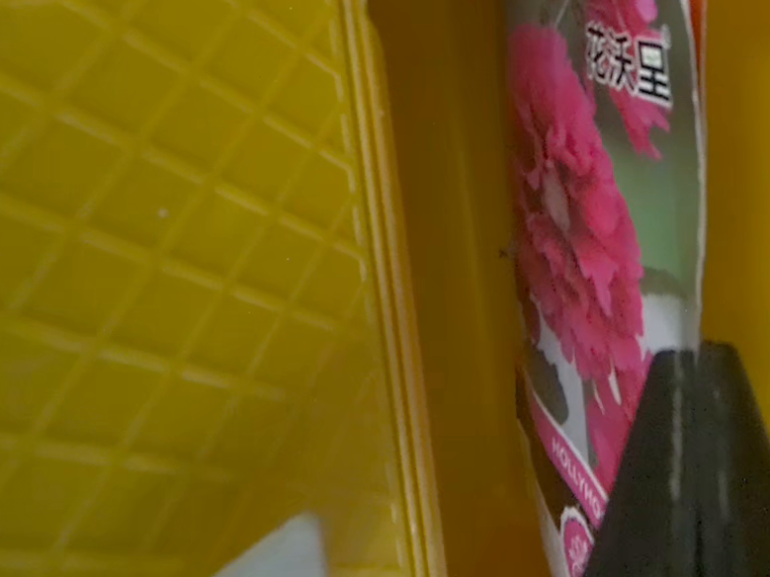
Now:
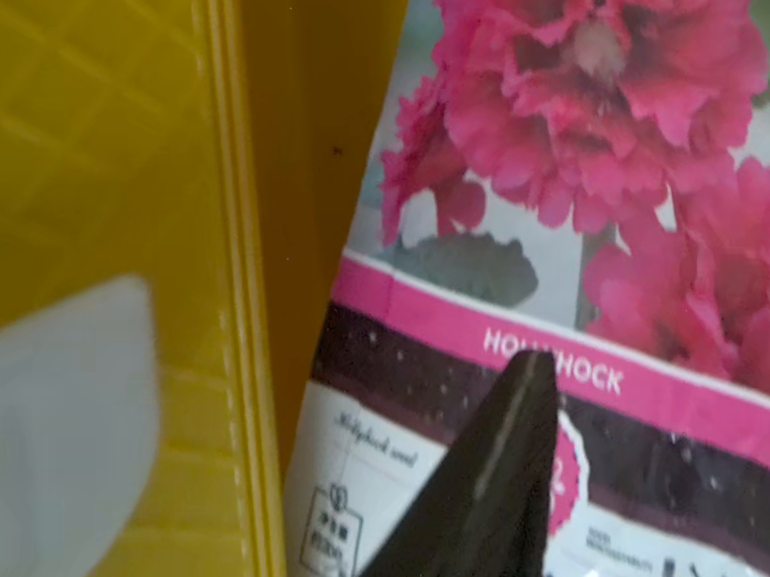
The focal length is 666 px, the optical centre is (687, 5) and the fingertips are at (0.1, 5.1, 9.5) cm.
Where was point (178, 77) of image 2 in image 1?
[343, 288]
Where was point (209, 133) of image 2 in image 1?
[374, 332]
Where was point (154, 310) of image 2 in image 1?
[324, 541]
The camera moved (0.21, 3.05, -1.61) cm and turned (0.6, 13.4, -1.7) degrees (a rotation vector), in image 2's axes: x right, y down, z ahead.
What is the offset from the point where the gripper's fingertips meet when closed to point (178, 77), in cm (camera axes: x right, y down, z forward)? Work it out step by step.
Match in image 1: (343, 288)
Lens distortion: small
Corrected for the turn = (343, 288) rotated by (-0.6, -13.4, 1.7) degrees = (101, 332)
Shift in y = 332 - 77 = 255 px
Pixels from centre = 332 - 5 = 327 px
Depth = (focal length * move down - pixels from centre * move ahead) / shift = (666 * 3.05 - 327 * (-1.61)) / 255 = (2031.3 - (-526.47)) / 255 = 2557.77 / 255 = 10.0 cm
Right of the camera = (x - centre x) * depth / focal length = (178 - 687) * 10.0 / 666 = -7.6 cm
Down from the camera = (y - centre y) * depth / focal length = (77 - 5) * 10.0 / 666 = 1.1 cm
From the fingertips = (right, down, depth) - fingertips = (-7.6, 1.1, 10.0) - (0.1, 5.1, 9.5) = (-7.7, -4.0, 0.5) cm
Would closing now pinch that exact spot? no
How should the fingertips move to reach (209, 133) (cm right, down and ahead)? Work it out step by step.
Match in image 1: (374, 332)
Lens distortion: small
Corrected for the turn = (374, 332) rotated by (-0.6, -13.4, 1.7) degrees = (141, 381)
Shift in y = 381 - 133 = 248 px
Pixels from centre = 381 - 5 = 376 px
Depth = (focal length * move down - pixels from centre * move ahead) / shift = (666 * 3.05 - 376 * (-1.61)) / 248 = (2031.3 - (-605.36)) / 248 = 2636.66 / 248 = 10.6 cm
Right of the camera = (x - centre x) * depth / focal length = (209 - 687) * 10.6 / 666 = -7.6 cm
Down from the camera = (y - centre y) * depth / focal length = (133 - 5) * 10.6 / 666 = 2.0 cm
From the fingertips = (right, down, depth) - fingertips = (-7.6, 2.0, 10.6) - (0.1, 5.1, 9.5) = (-7.7, -3.1, 1.1) cm
Would closing now pinch that exact spot? no
